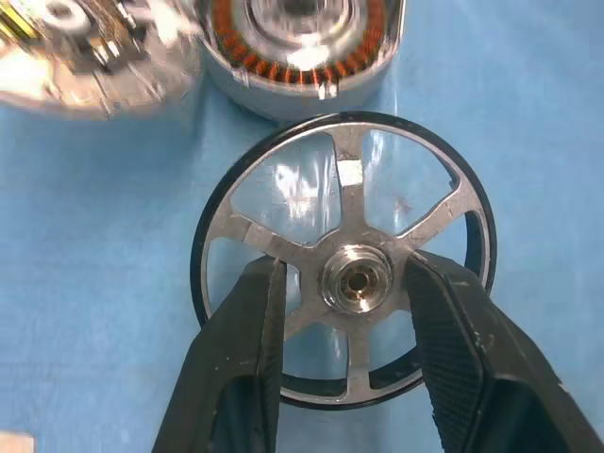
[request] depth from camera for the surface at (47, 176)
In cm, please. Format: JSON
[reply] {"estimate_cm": 16.8}
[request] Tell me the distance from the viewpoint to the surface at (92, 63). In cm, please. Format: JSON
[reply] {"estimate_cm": 11.9}
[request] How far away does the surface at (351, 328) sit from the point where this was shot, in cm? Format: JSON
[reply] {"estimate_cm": 10.1}
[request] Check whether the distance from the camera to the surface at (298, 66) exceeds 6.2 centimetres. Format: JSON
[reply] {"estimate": true}
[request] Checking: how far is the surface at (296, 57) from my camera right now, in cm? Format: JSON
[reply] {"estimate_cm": 15.1}
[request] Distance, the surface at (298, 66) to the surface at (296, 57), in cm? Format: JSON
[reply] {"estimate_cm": 0.4}
